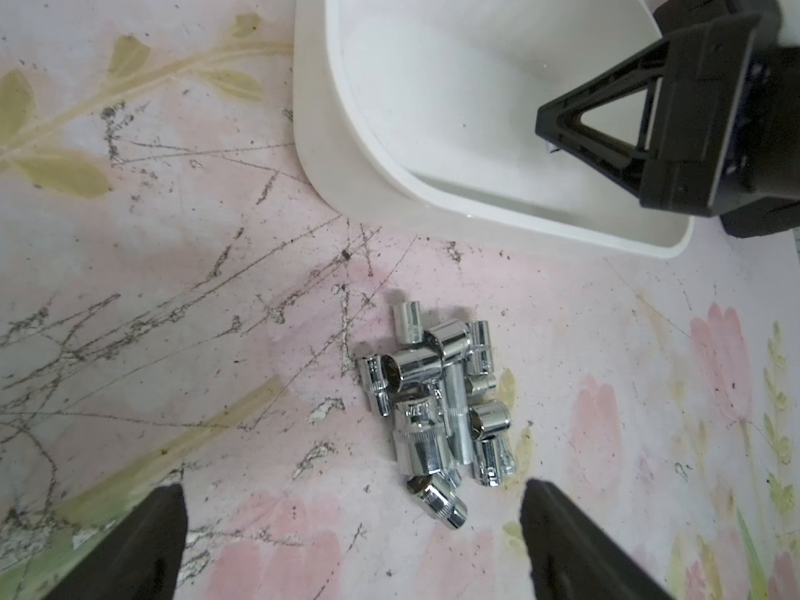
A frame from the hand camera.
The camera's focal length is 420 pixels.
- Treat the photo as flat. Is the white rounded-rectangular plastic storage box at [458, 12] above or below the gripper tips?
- Above.
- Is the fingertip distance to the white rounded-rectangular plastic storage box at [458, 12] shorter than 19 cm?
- No.
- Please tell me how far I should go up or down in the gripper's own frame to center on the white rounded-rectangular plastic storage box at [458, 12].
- Up 10.6 cm.
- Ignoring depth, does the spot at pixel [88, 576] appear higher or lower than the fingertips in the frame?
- Lower.
